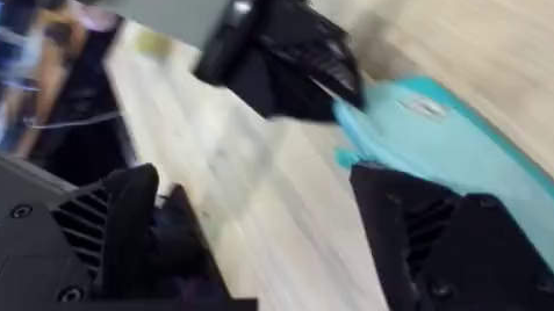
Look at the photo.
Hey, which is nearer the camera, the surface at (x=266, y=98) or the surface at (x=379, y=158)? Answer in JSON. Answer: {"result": "surface at (x=379, y=158)"}
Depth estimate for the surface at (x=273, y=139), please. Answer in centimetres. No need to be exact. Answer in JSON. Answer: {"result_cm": 49}
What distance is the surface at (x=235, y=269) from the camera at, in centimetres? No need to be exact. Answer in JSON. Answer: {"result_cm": 50}
